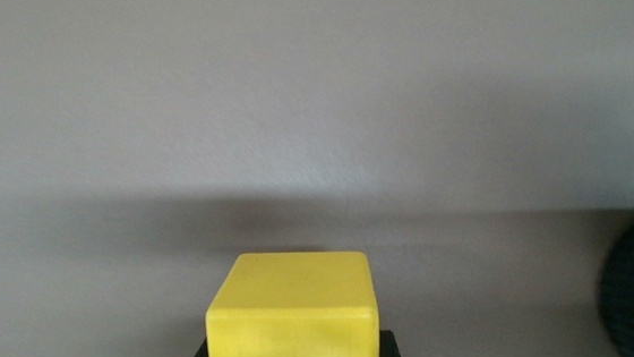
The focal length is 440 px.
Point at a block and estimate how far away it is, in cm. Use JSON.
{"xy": [292, 319], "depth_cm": 12.1}
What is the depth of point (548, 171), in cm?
23.1
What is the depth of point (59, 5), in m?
0.21
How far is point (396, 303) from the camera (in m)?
0.22
